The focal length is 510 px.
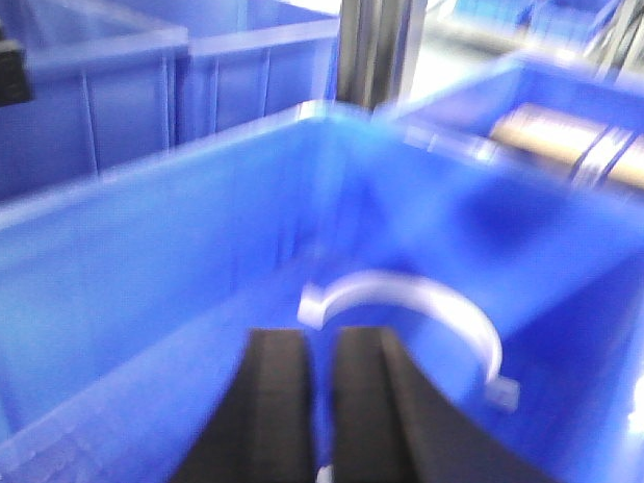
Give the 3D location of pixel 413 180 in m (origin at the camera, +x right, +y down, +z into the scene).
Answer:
(0.083, -0.056, 0.468)

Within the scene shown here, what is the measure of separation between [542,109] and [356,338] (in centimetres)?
80.1

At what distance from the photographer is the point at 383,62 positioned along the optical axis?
775 millimetres

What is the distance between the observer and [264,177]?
0.449 meters

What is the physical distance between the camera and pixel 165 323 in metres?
0.422

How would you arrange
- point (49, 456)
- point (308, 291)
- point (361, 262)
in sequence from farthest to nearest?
point (361, 262) → point (308, 291) → point (49, 456)

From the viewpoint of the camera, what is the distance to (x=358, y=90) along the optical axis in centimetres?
81.5

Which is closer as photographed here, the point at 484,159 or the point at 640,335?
the point at 640,335

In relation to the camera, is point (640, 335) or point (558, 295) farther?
point (558, 295)

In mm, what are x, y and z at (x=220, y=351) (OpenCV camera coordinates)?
(-84, 90, 428)

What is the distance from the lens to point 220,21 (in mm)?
983

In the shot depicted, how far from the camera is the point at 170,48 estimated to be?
0.565 meters

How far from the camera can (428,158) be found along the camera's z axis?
1.481 feet

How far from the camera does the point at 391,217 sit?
0.496 meters

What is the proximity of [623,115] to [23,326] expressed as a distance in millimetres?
781

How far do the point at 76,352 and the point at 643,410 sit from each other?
332mm

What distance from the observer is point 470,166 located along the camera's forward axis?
1.416 feet

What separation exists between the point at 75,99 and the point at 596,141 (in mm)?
668

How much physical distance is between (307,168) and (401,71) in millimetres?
363

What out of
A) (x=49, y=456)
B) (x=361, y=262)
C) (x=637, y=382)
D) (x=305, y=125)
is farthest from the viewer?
(x=361, y=262)

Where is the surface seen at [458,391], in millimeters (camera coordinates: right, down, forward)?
(110, 122, 427)

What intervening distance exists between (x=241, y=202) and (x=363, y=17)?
0.440 metres

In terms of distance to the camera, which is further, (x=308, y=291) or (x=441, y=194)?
(x=308, y=291)
